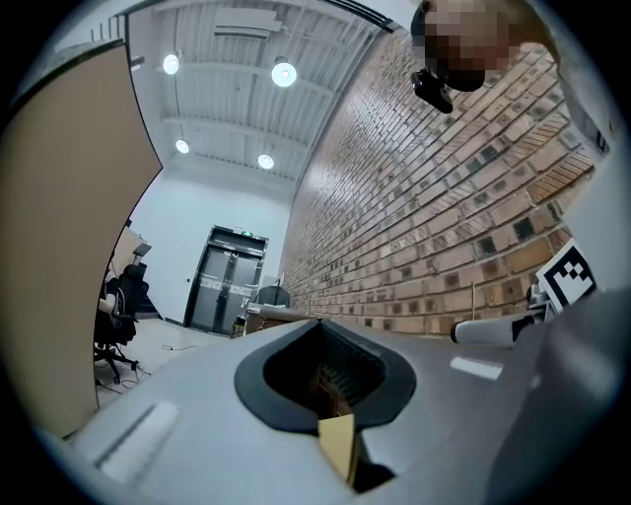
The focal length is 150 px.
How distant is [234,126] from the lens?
3.53m

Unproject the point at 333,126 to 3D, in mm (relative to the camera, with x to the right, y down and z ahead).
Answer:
(333, -2370, 2347)

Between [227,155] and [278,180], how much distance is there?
228.7 centimetres

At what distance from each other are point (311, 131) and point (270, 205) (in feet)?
9.55

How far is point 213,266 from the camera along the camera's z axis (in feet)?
13.25

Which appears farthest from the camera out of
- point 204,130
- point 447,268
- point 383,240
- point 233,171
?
point 233,171

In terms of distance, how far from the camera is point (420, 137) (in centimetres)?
50.2

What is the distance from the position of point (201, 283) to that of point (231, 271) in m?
0.97

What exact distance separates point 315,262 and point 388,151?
1144 mm

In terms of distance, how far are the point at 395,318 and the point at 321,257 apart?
3.042 ft

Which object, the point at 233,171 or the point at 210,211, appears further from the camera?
the point at 233,171

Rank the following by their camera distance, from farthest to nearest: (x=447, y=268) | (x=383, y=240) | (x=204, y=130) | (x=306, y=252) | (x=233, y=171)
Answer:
(x=233, y=171), (x=204, y=130), (x=306, y=252), (x=383, y=240), (x=447, y=268)

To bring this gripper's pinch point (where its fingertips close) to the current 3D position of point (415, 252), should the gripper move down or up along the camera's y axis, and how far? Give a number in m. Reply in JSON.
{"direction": "up", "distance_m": 0.045}

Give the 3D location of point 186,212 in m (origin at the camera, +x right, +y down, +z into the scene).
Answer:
(-4.342, -1.282, 3.986)

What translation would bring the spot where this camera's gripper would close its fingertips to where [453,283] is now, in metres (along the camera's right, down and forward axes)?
(0.377, 0.039, 0.217)

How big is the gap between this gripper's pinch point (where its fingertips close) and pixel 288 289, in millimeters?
2530

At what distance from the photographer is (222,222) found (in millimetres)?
4437

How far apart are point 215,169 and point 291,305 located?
19.738 feet

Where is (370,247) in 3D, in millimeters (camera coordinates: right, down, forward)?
(276, -19, 735)

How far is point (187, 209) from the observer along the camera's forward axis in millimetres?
4021

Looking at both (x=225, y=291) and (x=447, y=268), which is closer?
(x=447, y=268)

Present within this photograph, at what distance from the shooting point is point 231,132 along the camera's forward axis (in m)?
3.83

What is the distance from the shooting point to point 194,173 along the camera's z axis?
14.358 feet

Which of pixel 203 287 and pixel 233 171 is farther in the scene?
pixel 233 171

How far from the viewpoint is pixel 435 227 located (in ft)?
1.37

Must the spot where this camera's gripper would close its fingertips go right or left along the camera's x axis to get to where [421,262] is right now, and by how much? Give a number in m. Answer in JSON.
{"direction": "right", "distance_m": 0.350}

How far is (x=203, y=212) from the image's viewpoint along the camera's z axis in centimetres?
424.0
